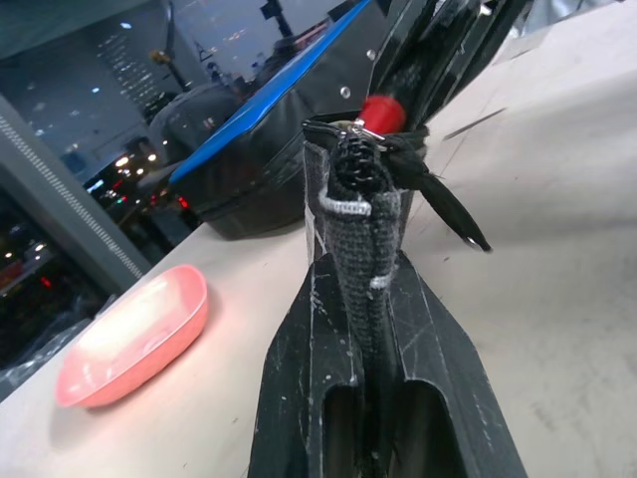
Question: Compare the depth of pixel (24, 139) and the spot near (353, 229). Which is farther?
Answer: pixel (24, 139)

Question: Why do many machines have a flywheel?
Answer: A flywheel stores rotational energy and helps keep the machine's speed steady.

Question: How far into the scene is pixel (530, 103), counting from the camera?
Answer: about 38.2 cm

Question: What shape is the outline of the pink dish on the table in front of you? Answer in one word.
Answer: Oval

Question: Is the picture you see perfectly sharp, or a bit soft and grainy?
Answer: A bit soft and grainy

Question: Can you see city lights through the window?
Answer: Yes, you can

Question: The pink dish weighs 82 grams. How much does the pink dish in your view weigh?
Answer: 82 grams

